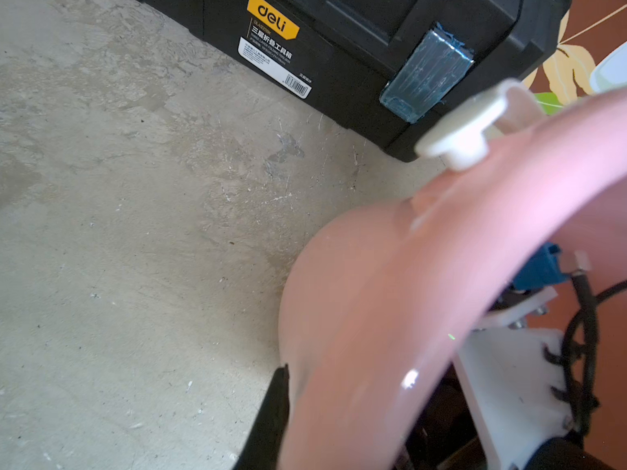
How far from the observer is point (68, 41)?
0.802 ft

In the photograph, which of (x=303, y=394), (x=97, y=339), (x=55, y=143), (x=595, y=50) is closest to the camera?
(x=303, y=394)

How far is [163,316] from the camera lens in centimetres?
21.6

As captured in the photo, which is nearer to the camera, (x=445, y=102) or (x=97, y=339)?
(x=97, y=339)

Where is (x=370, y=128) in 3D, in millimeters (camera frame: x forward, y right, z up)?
(325, 67, 119)

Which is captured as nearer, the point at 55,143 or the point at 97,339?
the point at 97,339

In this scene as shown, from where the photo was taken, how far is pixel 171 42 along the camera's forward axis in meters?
0.284

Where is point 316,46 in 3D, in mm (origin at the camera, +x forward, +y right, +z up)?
(257, 3, 168)

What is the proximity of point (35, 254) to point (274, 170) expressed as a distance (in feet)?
0.668

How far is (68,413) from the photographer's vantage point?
181mm

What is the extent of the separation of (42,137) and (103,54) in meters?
0.097

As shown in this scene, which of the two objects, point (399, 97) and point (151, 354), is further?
point (399, 97)

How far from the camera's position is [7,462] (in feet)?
0.543

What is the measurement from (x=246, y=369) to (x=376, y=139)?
276 mm

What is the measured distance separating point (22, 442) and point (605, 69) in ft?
2.438

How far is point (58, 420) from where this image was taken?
0.587ft

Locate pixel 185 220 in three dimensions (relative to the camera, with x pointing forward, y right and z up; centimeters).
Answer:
(24.2, -11.5, 1.2)

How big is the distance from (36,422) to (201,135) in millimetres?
238

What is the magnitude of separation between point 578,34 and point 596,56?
0.149 feet

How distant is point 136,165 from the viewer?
238mm

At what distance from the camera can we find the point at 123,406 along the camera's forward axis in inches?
7.59

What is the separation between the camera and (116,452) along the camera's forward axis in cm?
18.5

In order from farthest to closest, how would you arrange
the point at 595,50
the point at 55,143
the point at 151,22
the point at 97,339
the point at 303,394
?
the point at 595,50 > the point at 151,22 > the point at 55,143 > the point at 97,339 > the point at 303,394
